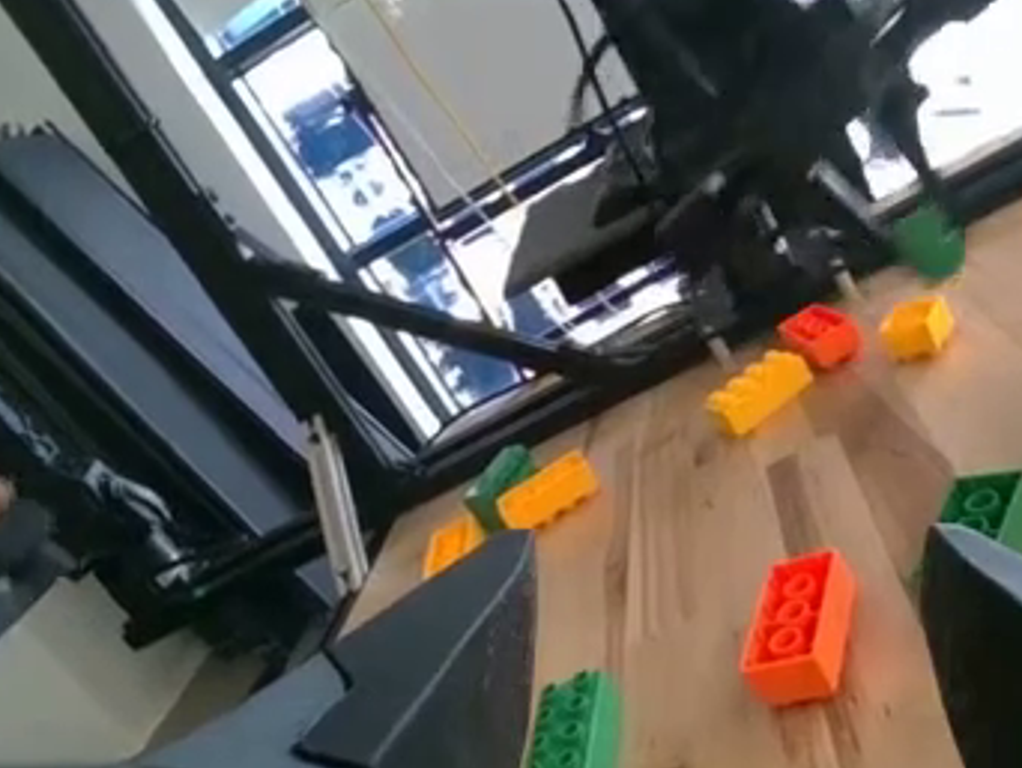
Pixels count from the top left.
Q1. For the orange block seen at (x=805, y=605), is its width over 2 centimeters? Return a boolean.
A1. True

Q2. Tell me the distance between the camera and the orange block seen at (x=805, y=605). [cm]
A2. About 38.7 centimeters.

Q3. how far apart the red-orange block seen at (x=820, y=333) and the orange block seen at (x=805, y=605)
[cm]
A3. About 27.1 centimeters.

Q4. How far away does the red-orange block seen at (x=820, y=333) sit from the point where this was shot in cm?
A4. About 62.3 centimeters.

